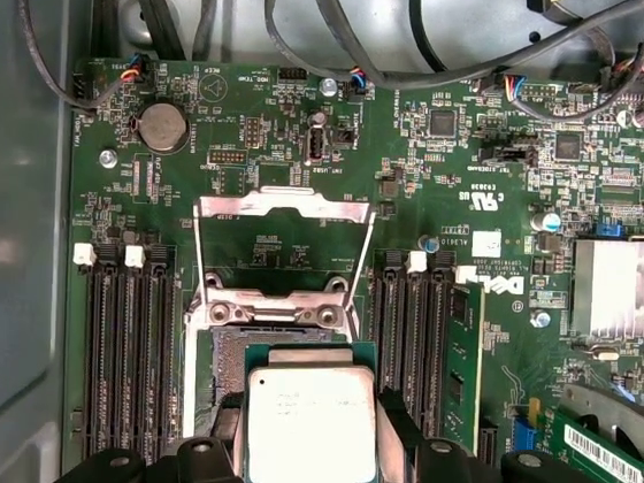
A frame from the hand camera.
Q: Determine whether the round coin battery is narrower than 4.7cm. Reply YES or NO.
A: YES
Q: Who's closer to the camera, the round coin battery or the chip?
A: The chip is nearer the lens.
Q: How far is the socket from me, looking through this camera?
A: Approximately 19.5cm.
